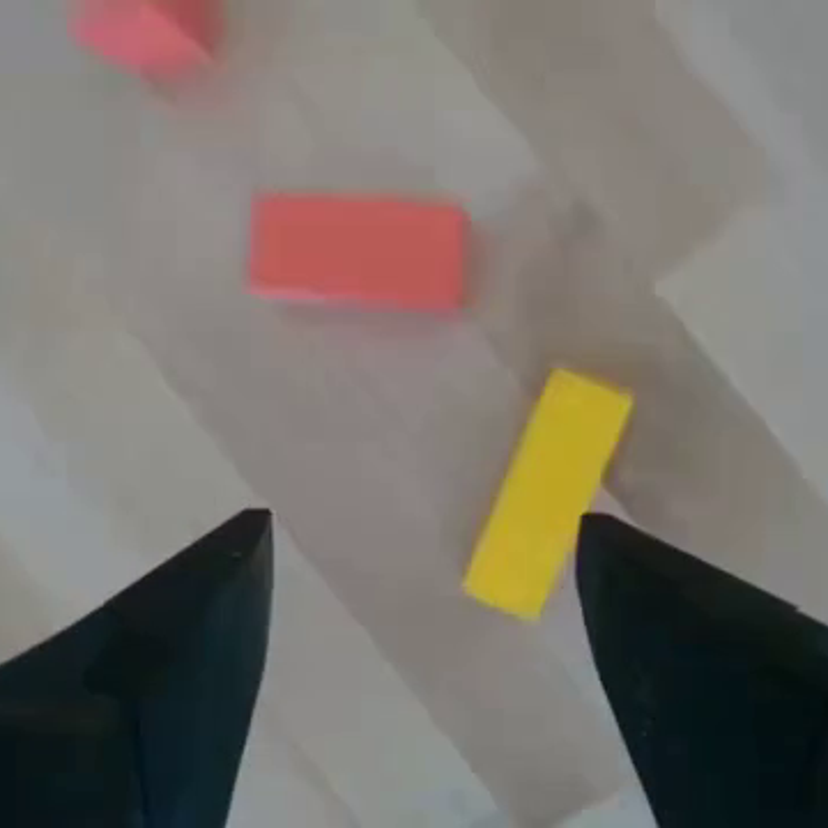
**Question:** Quick one: in the hand's frame, is the larger red block at pixel (x=357, y=249) up or down from the tool line, and how far?
A: down: 24 millimeters B: up: 24 millimeters
**Answer:** B

**Question:** Find the left/right offset of the larger red block at pixel (x=357, y=249) relative to the tips of the gripper.
**Answer:** left: 11 millimeters

**Question:** Depth estimate for the larger red block at pixel (x=357, y=249), please.
A: 212 millimeters B: 391 millimeters
**Answer:** A

**Question:** What is the separation between the fingertips and the yellow block at pixel (x=546, y=495)?
A: 124 millimeters B: 261 millimeters C: 1142 millimeters D: 545 millimeters
**Answer:** A

